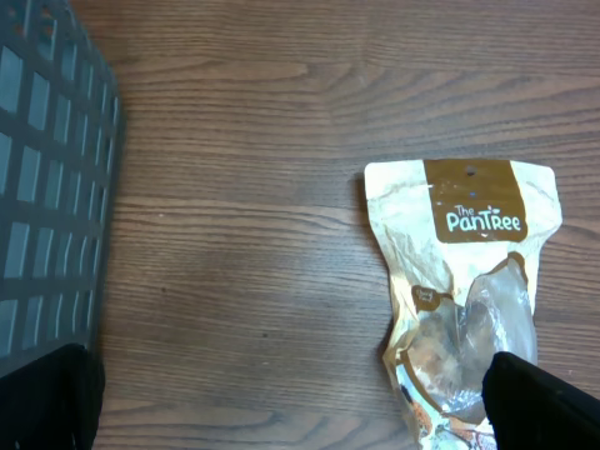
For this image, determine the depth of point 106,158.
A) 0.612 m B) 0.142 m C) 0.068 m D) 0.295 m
D
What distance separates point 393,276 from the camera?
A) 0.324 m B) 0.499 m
A
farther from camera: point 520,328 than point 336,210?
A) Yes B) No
B
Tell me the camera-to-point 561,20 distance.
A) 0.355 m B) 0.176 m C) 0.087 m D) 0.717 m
A
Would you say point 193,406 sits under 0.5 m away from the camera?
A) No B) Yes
B
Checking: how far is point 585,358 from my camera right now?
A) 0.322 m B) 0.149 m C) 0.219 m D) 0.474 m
A
